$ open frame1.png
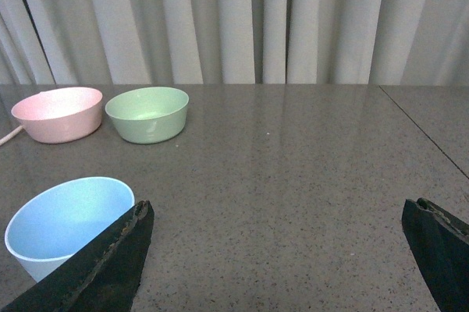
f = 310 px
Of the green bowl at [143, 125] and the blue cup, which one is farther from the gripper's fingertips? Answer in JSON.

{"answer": "green bowl"}

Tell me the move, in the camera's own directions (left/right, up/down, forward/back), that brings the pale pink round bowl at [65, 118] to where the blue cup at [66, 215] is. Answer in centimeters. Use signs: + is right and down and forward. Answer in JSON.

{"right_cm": 10.2, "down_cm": 8.7, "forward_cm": -17.4}

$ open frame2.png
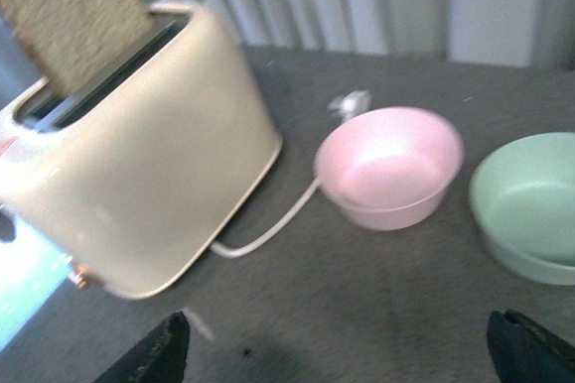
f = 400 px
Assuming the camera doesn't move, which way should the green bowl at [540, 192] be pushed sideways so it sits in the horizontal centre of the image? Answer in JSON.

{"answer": "left"}

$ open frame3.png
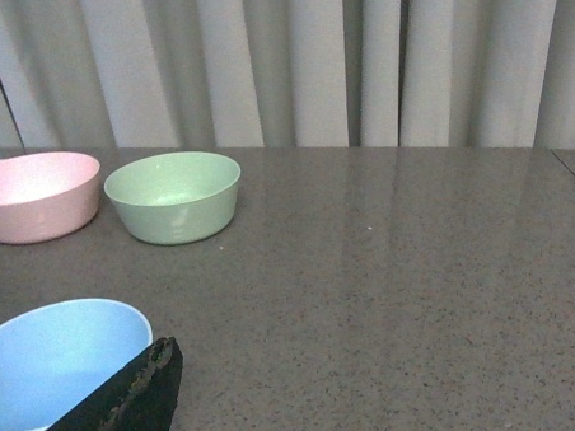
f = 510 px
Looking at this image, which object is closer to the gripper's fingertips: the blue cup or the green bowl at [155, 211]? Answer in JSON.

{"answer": "blue cup"}

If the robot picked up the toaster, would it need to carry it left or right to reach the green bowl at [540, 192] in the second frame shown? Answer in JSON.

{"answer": "right"}

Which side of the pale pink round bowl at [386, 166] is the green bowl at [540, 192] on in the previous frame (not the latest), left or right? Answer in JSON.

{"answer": "right"}

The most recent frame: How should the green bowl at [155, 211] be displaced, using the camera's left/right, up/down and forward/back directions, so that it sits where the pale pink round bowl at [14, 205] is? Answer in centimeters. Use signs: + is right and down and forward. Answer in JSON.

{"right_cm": -11.7, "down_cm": -0.5, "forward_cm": 0.3}

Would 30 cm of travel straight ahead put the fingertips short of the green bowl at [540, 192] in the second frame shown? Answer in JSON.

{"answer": false}

